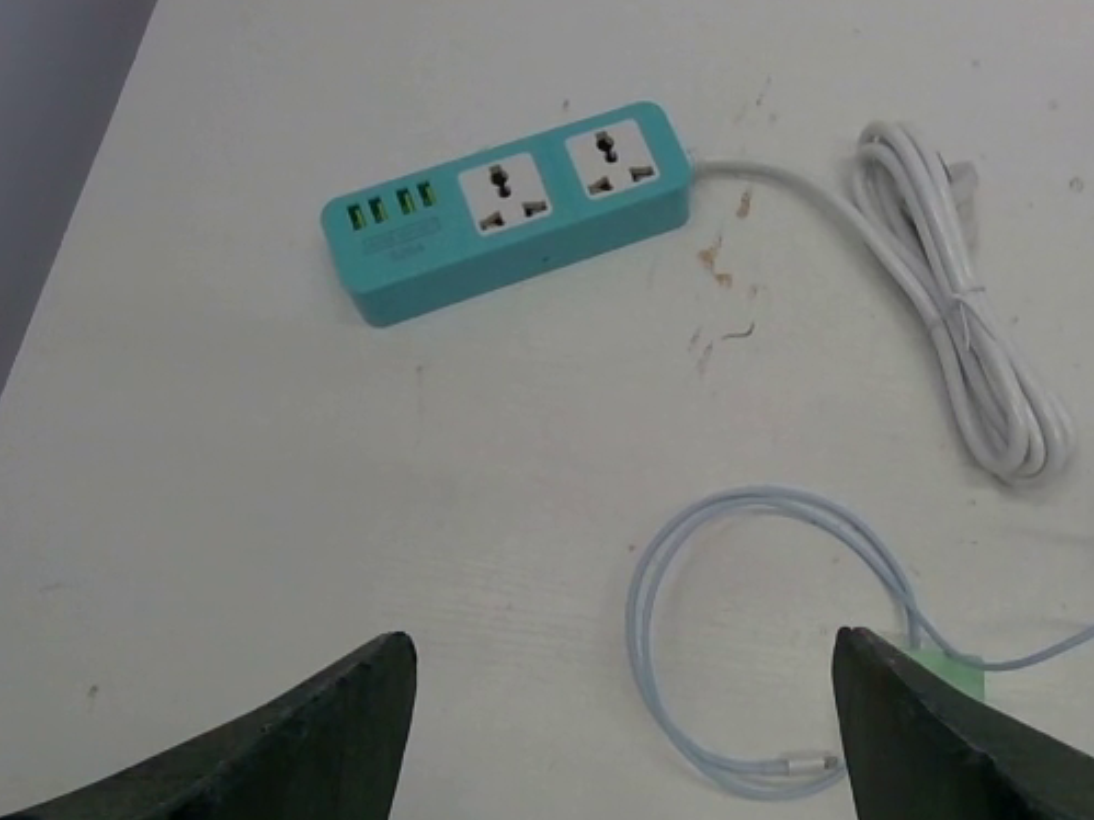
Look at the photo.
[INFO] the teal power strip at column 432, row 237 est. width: 5.6 cm.
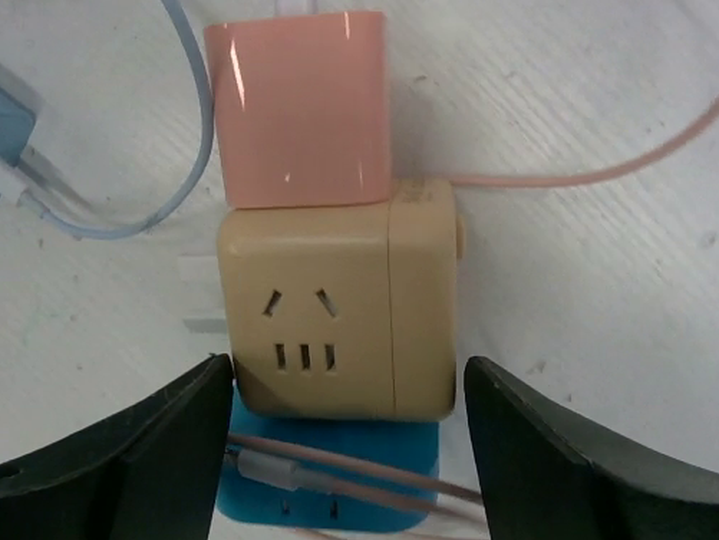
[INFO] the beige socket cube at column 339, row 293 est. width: 5.5 cm.
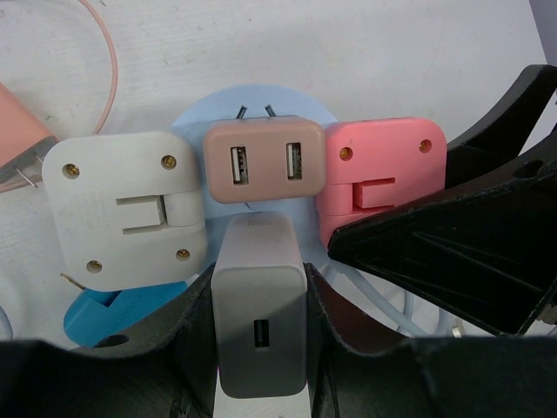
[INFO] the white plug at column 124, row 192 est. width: 5.9 cm.
